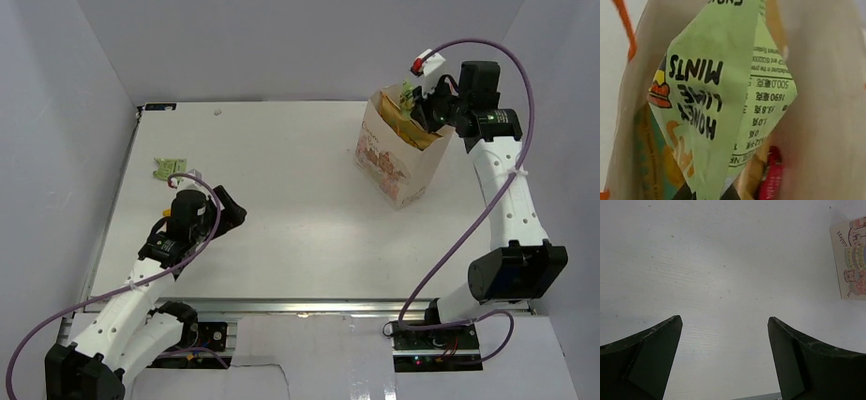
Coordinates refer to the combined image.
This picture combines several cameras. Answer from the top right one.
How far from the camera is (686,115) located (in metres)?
0.106

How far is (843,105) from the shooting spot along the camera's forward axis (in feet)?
0.851

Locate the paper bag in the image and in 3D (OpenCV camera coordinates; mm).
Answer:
(837,94), at (74, -4, 263)

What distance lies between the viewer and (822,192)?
0.844ft

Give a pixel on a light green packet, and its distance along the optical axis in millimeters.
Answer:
[726, 102], 92 millimeters

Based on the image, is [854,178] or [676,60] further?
[854,178]

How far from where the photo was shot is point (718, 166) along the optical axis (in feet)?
0.310

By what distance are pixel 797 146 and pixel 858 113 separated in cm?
6.8

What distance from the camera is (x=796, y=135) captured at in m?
0.304

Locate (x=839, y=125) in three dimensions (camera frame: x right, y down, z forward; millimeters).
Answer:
(76, 19, 262)

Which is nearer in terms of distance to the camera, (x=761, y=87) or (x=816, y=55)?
(x=761, y=87)

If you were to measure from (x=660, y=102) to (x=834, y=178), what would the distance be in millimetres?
176

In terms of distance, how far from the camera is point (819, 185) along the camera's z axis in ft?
0.864

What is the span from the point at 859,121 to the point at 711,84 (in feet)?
0.586

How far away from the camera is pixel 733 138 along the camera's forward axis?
0.091 m

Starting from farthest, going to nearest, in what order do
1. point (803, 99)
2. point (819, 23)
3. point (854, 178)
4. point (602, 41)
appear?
point (602, 41)
point (803, 99)
point (819, 23)
point (854, 178)

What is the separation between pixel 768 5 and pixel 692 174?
0.169m

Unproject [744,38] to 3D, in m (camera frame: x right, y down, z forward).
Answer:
(0.003, -0.014, 0.089)

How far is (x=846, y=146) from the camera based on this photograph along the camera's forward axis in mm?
254
